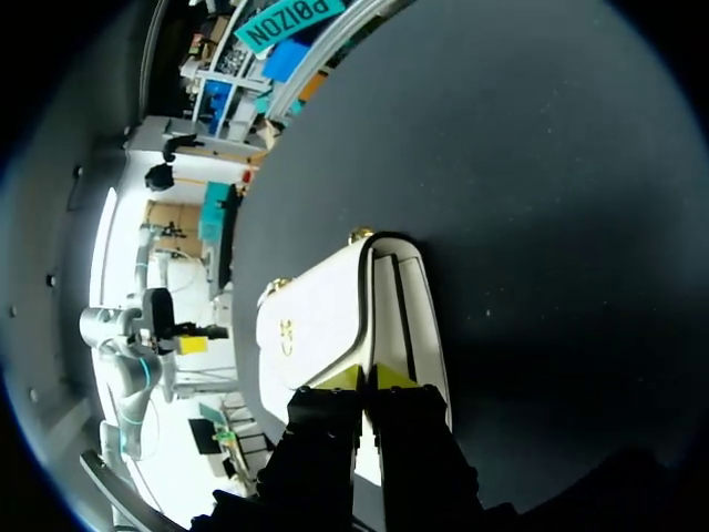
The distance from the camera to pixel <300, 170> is 326mm.
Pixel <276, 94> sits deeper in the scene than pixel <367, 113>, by 528mm.
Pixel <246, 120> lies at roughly 2402mm from the camera.
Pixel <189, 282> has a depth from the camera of 1881mm.
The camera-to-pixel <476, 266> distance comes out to 121mm.
